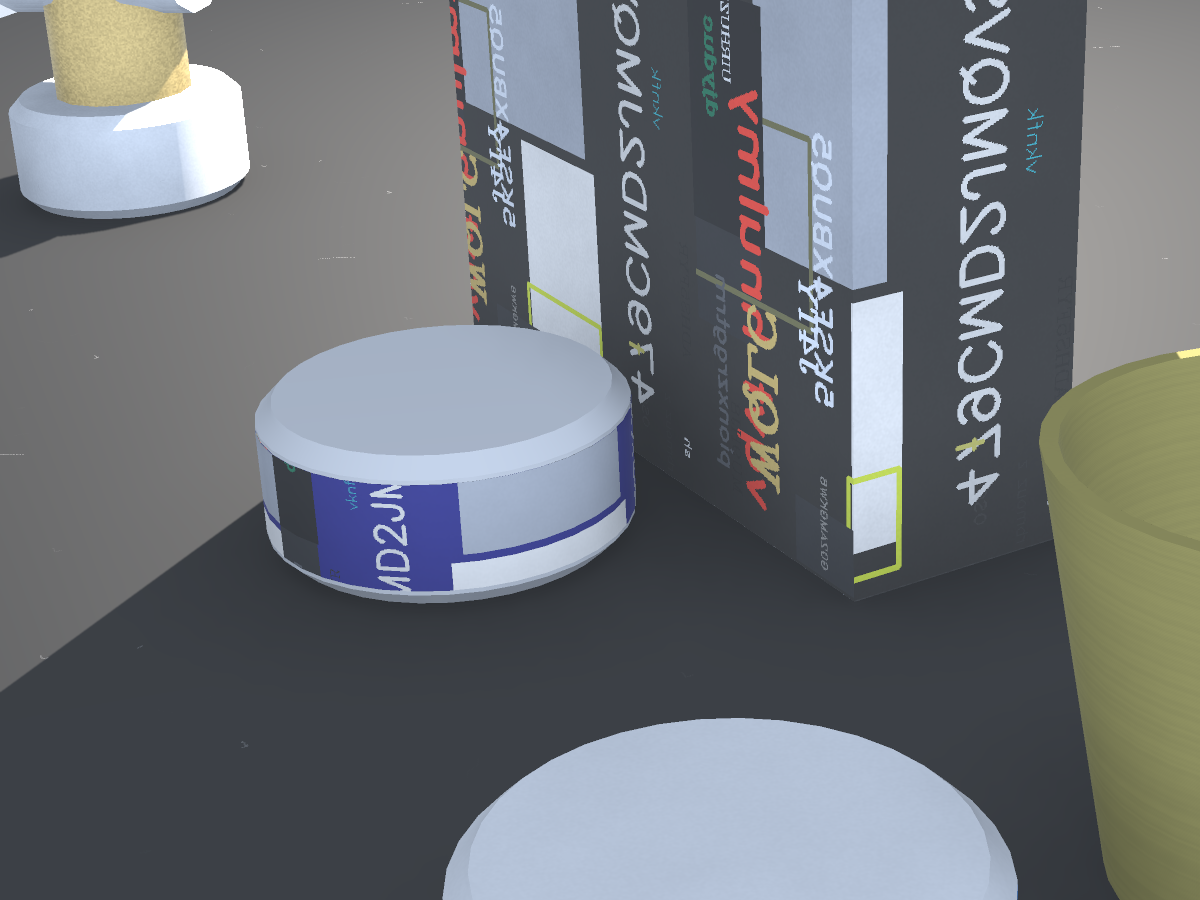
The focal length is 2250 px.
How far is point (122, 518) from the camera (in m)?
0.533
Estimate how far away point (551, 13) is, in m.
0.536
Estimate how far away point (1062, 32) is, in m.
0.451
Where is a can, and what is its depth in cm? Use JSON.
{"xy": [447, 462], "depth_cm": 47.1}
